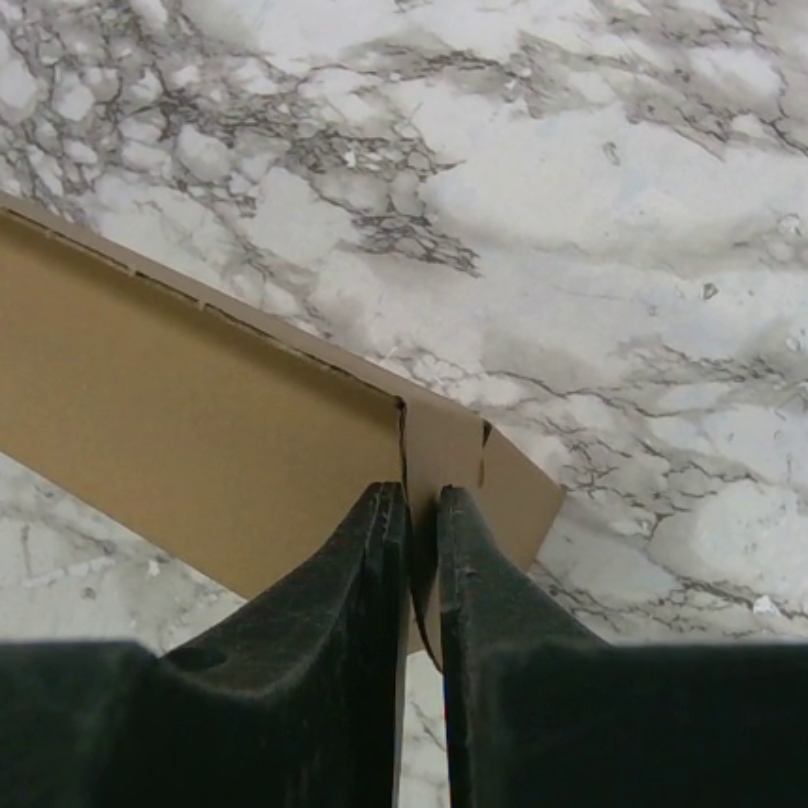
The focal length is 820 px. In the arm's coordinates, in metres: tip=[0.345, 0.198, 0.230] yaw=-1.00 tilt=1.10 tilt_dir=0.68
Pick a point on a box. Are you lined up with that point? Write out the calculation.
Box: at (174, 404)
Going straight down, the gripper lands at: (560, 546)
Gap right in the picture: about -0.069 m
Gap up in the picture: about 0.028 m
Picture right, in the arm's axes = (cos(yaw), sin(yaw)) = (cos(-1.00), sin(-1.00)) = (0.540, -0.841)
Picture up, in the arm's axes = (-sin(yaw), cos(yaw)) = (0.841, 0.540)
Move = gap right * picture right + gap up * picture up = -0.069 * (0.540, -0.841) + 0.028 * (0.841, 0.540) = (-0.014, 0.073) m
Target = tip + move = (0.345, 0.198) + (-0.014, 0.073) = (0.331, 0.271) m
Length of the move = sqrt((-0.014)^2 + 0.073^2) = 0.074 m
Lined up (within 0.02 m)? 0.074 >= 0.02, so no
